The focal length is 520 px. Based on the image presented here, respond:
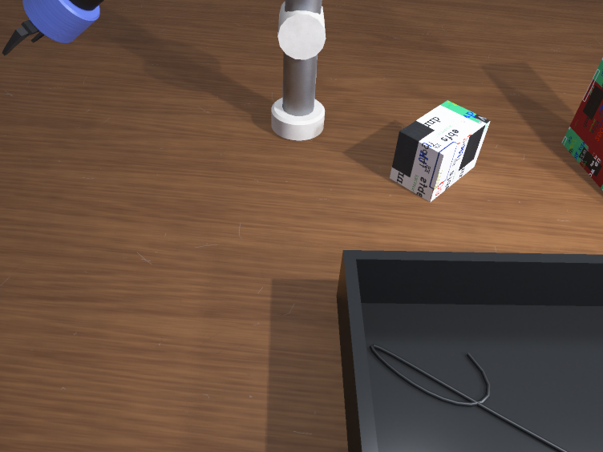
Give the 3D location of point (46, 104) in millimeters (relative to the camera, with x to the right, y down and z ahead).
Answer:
(-400, -190, 820)

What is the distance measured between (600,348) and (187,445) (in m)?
0.423

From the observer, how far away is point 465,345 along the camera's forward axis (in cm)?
53.5

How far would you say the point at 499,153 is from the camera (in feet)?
2.554

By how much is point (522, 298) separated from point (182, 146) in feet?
1.628

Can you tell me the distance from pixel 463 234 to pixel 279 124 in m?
0.307

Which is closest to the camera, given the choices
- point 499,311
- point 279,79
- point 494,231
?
point 499,311

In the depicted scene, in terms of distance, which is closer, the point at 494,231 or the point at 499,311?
the point at 499,311

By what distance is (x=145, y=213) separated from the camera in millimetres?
656

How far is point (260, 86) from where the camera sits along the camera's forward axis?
2.909ft

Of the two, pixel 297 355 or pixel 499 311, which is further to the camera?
pixel 499 311

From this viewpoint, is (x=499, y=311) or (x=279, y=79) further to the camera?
(x=279, y=79)

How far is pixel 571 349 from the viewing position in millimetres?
536

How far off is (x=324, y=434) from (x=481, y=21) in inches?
38.26

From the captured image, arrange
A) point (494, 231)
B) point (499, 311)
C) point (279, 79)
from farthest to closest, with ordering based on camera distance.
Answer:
point (279, 79), point (494, 231), point (499, 311)

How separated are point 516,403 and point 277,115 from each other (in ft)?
1.611

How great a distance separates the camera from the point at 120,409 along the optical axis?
18.69 inches

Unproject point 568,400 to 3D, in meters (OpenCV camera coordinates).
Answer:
(0.255, 0.167, 0.495)

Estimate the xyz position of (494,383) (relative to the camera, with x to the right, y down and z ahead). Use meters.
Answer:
(0.188, 0.153, 0.505)

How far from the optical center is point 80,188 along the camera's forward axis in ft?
2.245

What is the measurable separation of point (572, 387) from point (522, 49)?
2.453 feet

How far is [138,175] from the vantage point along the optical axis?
0.709 meters

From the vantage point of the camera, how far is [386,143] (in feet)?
2.576
